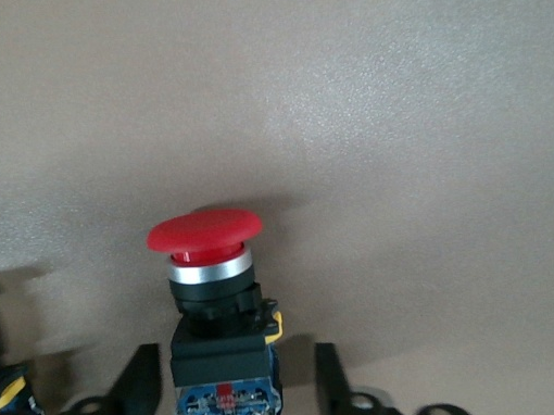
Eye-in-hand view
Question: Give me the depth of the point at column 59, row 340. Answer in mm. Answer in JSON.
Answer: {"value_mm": 168}

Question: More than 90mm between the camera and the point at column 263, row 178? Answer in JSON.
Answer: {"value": true}

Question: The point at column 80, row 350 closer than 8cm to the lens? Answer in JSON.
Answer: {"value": false}

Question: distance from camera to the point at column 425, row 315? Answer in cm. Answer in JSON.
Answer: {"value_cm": 16.9}

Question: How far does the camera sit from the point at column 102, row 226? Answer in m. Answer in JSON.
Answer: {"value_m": 0.163}

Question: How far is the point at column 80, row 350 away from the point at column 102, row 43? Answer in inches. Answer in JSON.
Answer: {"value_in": 4.8}

